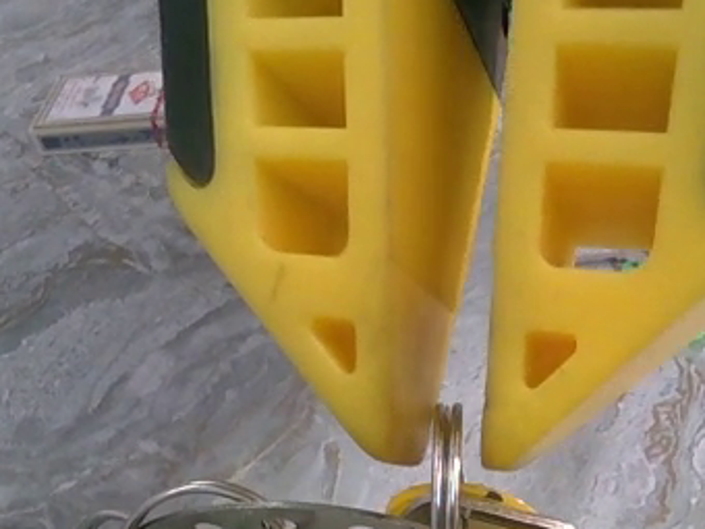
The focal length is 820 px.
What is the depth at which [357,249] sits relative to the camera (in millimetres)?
83

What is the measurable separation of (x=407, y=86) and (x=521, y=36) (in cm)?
1.6

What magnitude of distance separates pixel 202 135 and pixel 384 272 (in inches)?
0.96

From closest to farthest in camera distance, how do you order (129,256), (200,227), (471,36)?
(200,227) < (471,36) < (129,256)

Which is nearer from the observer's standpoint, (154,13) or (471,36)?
(471,36)

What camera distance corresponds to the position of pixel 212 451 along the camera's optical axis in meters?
0.308

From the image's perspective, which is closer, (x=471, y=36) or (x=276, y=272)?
(x=276, y=272)

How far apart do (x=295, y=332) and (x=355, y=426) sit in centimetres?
1.2

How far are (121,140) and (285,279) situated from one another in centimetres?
40.4

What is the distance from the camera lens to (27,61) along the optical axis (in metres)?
0.564

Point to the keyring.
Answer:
(444, 453)

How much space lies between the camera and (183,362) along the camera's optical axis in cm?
34.3

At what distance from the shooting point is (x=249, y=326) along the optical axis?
1.161 feet

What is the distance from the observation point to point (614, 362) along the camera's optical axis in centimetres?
7.5

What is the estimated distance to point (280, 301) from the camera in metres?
0.087

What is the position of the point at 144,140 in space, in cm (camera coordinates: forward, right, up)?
(46.5, -11.5, 6.9)

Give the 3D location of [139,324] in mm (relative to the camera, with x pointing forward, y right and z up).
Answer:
(364, -92, -26)

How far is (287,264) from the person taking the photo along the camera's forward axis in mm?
86
